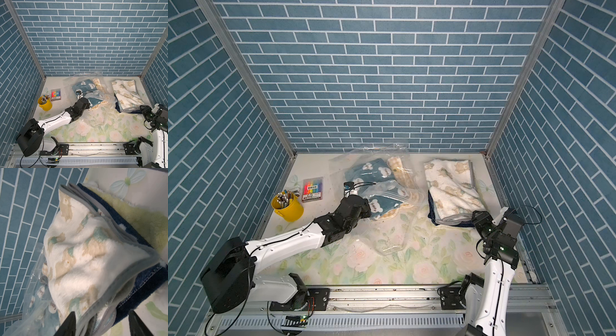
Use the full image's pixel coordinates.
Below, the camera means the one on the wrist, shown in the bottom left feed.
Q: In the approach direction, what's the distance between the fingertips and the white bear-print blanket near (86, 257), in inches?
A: 3.4 inches
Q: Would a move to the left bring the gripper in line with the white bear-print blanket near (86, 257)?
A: yes
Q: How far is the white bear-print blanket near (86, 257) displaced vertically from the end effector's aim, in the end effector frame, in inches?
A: 0.4 inches up
